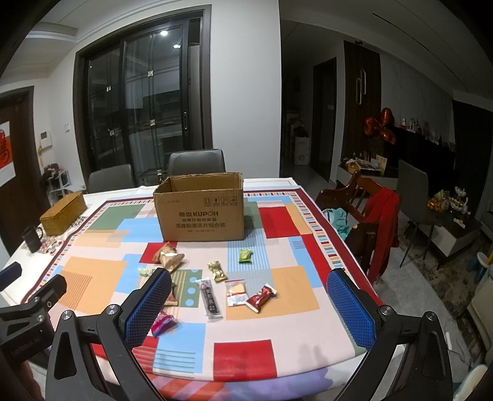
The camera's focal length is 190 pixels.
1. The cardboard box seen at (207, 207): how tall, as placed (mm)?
~153 mm
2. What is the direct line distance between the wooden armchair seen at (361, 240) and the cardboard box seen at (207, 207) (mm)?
~598 mm
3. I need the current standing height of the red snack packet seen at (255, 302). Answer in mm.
~17 mm
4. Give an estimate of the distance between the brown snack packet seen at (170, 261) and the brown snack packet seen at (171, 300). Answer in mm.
~104 mm
